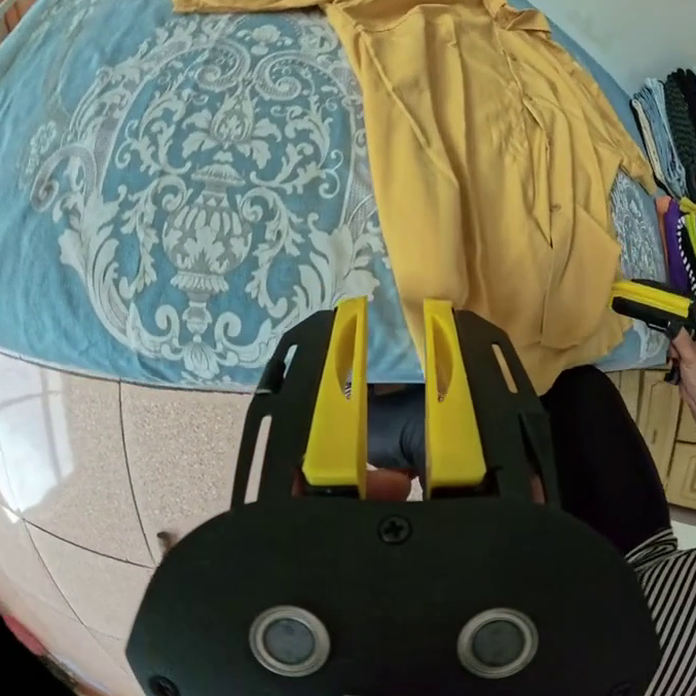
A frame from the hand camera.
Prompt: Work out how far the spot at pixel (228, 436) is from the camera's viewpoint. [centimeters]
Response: Close to 78 centimeters.

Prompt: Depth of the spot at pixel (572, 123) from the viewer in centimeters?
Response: Close to 33 centimeters.

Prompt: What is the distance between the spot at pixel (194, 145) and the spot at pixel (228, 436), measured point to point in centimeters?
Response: Estimated: 74 centimeters.

